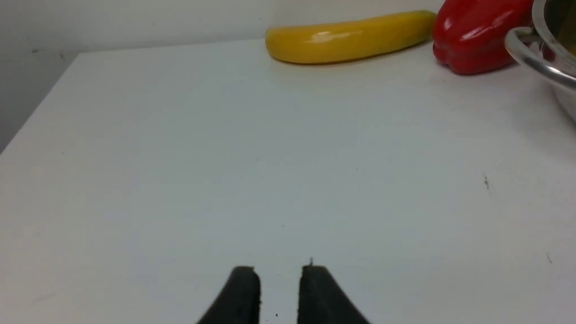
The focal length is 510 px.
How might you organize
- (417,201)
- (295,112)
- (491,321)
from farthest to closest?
1. (295,112)
2. (417,201)
3. (491,321)

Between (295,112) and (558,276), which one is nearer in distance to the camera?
(558,276)

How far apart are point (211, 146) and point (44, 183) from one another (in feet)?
0.48

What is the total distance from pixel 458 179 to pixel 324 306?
0.32 meters

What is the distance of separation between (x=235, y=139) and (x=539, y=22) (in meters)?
0.26

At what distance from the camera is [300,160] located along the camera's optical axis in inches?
16.72

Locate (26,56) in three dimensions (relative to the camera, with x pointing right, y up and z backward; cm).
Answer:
(-35.1, 14.2, -67.9)

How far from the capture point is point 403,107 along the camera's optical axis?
474 millimetres

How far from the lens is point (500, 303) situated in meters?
0.30

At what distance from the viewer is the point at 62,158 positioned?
1.521 feet

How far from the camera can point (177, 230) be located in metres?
0.37

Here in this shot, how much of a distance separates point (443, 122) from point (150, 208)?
0.26m

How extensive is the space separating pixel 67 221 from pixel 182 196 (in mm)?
91

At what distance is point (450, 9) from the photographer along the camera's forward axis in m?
0.50

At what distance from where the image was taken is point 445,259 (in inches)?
12.78

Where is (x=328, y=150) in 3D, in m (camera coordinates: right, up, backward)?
(0.034, 0.009, -0.432)

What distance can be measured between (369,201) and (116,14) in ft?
1.40

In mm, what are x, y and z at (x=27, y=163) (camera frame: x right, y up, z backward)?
(-240, -1, -464)

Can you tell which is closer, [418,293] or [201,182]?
[418,293]

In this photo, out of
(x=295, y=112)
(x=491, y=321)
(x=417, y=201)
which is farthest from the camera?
(x=295, y=112)

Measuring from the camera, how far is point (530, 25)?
0.47 meters

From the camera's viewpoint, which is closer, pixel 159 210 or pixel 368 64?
pixel 159 210

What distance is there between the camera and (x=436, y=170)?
0.40 m
